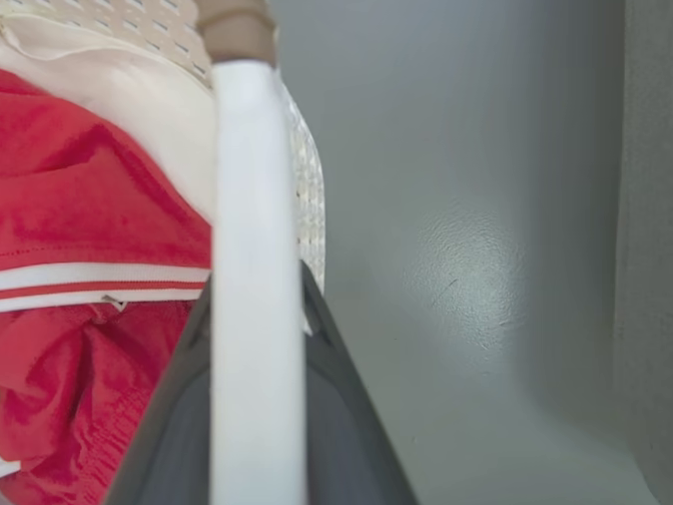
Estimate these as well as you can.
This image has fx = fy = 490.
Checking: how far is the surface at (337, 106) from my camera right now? Somewhere near 404 millimeters.
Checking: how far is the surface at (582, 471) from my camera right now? Somewhere near 377 millimeters.
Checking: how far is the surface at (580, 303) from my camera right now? Somewhere near 381 millimeters.
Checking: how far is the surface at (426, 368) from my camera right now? Somewhere near 390 millimeters.
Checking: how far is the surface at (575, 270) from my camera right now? Somewhere near 382 millimeters.
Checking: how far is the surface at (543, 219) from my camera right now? Somewhere near 385 millimeters.
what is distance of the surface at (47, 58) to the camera The depth is 160 millimeters.
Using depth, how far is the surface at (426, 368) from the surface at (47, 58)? That's roughly 326 millimeters.
